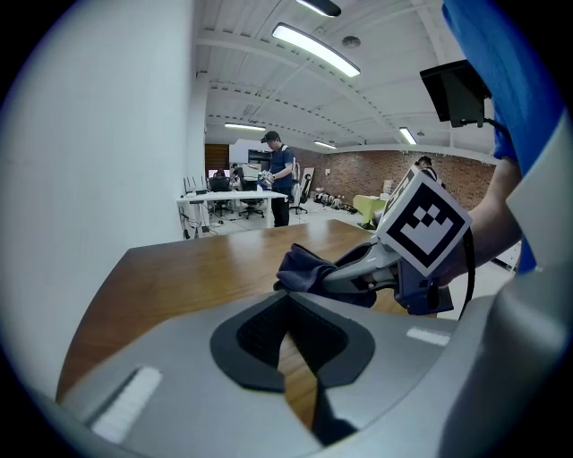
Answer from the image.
what's the gap in depth from point <408, 241> to point <287, 141>
No need to be exact. Answer: Approx. 4180 mm
Between point <406, 260> and point <287, 141>, what's the distance? No need to be exact. Answer: Approx. 5148 mm
Is point <406, 260> nearer the camera than point <388, 274>, or is it the reverse? Answer: Point <406, 260>
is point <176, 119> behind point <269, 190> depth-wise
(yes/no) Answer: No
Compute the depth of point <390, 185> in camera coordinates. No need to be exact. Answer: Approx. 3657 mm
